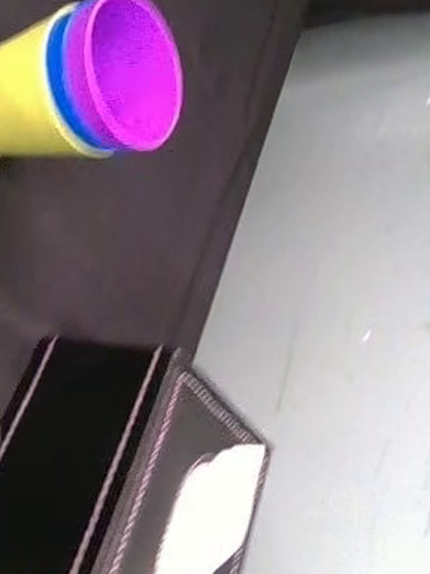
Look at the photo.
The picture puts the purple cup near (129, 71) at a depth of 10.4 inches.
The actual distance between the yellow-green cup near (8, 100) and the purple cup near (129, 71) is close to 2.3 inches.
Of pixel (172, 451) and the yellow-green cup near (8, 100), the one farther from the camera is pixel (172, 451).
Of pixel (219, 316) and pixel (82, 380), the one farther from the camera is pixel (219, 316).
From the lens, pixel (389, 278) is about 29.1 inches away.
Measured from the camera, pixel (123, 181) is 15.5 inches away.
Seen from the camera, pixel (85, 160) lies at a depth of 14.3 inches.
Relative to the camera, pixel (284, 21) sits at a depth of 24.1 inches.
